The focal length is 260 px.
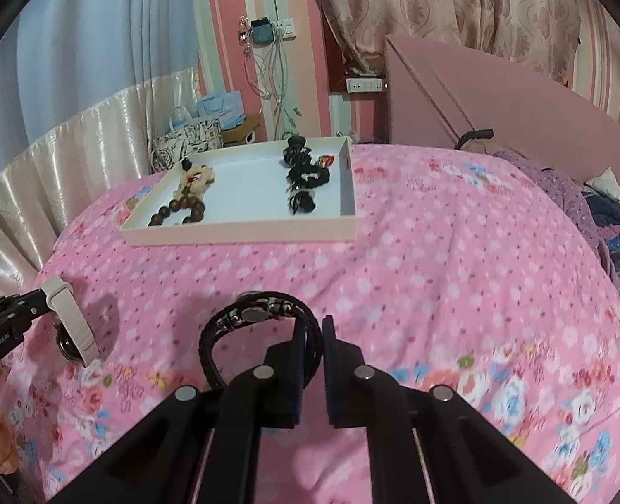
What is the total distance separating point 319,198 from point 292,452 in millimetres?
298

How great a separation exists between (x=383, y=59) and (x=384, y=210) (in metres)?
0.945

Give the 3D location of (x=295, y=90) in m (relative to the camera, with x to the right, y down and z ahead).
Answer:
(-0.063, -0.684, 0.923)

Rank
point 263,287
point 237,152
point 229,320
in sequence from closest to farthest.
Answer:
point 229,320 < point 263,287 < point 237,152

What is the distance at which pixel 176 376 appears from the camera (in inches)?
7.04

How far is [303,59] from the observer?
0.823 m

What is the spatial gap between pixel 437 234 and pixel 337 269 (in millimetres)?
126

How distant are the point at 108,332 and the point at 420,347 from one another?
0.322 metres

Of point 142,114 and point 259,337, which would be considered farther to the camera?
point 142,114

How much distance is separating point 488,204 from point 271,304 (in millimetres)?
333

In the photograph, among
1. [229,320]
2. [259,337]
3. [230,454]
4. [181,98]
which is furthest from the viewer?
[181,98]

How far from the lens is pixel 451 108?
2.598 ft

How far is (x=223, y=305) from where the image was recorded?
9.14 inches

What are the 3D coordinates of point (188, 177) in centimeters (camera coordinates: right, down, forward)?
(-20.9, -13.0, 39.2)

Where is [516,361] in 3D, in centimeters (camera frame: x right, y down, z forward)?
(17.6, 9.2, 14.9)

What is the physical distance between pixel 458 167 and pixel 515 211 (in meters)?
0.130

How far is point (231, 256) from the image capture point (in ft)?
0.923

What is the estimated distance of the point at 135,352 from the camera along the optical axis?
19.6 centimetres

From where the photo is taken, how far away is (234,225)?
274 millimetres

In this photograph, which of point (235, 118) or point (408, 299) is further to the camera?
point (235, 118)

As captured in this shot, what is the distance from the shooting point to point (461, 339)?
17.7 cm

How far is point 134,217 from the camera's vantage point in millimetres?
328

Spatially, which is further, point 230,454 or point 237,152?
point 237,152
